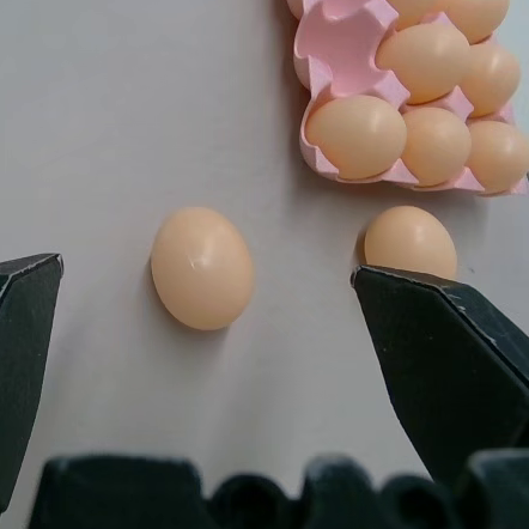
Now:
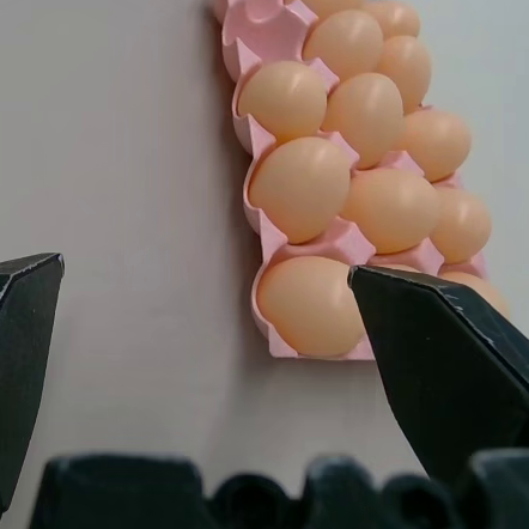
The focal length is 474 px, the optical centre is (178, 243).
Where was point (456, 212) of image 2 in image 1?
[486, 65]
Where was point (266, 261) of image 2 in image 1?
[314, 97]
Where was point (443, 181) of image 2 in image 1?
[481, 42]
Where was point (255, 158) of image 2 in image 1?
[305, 14]
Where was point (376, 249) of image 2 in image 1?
[410, 94]
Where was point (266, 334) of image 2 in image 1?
[312, 159]
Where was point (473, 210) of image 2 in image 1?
[502, 63]
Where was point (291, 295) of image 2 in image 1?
[334, 124]
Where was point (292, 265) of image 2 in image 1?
[336, 102]
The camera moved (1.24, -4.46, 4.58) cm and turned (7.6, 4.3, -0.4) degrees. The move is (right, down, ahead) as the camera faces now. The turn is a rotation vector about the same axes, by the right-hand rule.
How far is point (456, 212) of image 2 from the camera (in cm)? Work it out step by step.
In image 1: (486, 65)
Lens distortion: too large to triangulate
Depth ≈ 22.2 cm
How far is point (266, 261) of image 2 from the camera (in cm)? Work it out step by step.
In image 1: (314, 97)
Lens distortion: small
Without the rotation = (314, 97) rotated by (-7.6, -4.3, 0.4) degrees = (273, 166)
Disparity in y = 166 - 261 = -95 px
Pixels from centre = 166 - 243 = -77 px
Depth = (focal length × move down - pixels from centre × move ahead) / disparity = (474 × (-4.46) - (-77) × 4.58) / (-95) = (-2114.04 - (-352.66)) / (-95) = -1761.38 / (-95) = 18.5 cm
